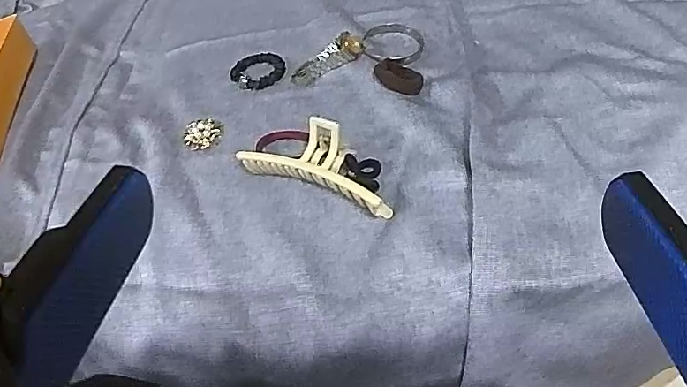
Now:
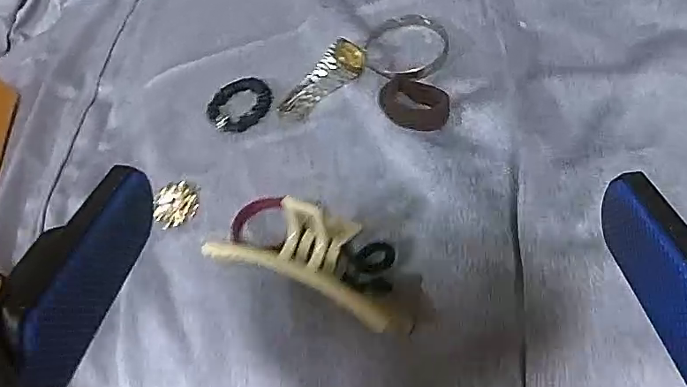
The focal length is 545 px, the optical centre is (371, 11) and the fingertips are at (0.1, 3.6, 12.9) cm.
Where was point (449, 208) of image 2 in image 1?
[420, 141]
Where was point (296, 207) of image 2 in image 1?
[318, 123]
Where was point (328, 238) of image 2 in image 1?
[336, 150]
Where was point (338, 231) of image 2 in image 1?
[342, 149]
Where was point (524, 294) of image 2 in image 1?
[472, 196]
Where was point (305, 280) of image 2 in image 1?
[317, 179]
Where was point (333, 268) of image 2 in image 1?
[338, 171]
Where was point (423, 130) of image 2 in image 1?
[404, 94]
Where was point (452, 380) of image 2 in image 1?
[419, 250]
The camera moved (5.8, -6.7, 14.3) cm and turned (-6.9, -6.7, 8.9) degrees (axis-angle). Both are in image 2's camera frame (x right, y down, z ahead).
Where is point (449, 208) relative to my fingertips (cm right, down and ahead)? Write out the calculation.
In image 1: (420, 141)
Lens distortion: small
With the camera's turn undone = (420, 141) rotated by (6.9, 6.7, -8.9) degrees = (498, 61)
Shift in y = 61 - 208 = -147 px
Pixels from centre = 61 - 11 = 50 px
Depth = (focal length · move down - pixels from centre · move ahead) / shift = (545 · (-6.7) - 50 · 14.3) / (-147) = (-3651.5 - 715) / (-147) = -4366.5 / (-147) = 29.7 cm
Right of the camera ≈ 4.5 cm
Down from the camera ≈ 11.3 cm
Offset = (right, down, depth) - fingertips = (4.5, 11.3, 29.7) - (0.1, 3.6, 12.9) = (4.4, 7.7, 16.8) cm
Is that point where the fingertips would close? no
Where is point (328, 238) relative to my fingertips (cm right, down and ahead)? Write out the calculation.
In image 1: (336, 150)
Lens distortion: large, but it has little effect on this depth
With the camera's turn undone = (336, 150) rotated by (6.9, 6.7, -8.9) degrees = (416, 81)
Shift in y = 81 - 238 = -157 px
Pixels from centre = 81 - 11 = 70 px
Depth = (focal length · move down - pixels from centre · move ahead) / shift = (545 · (-6.7) - 70 · 14.3) / (-157) = (-3651.5 - 1001) / (-157) = -4652.5 / (-157) = 29.6 cm
Right of the camera ≈ -2.5 cm
Down from the camera ≈ 13.2 cm
Offset = (right, down, depth) - fingertips = (-2.5, 13.2, 29.6) - (0.1, 3.6, 12.9) = (-2.6, 9.6, 16.7) cm
Is that point where the fingertips would close? no
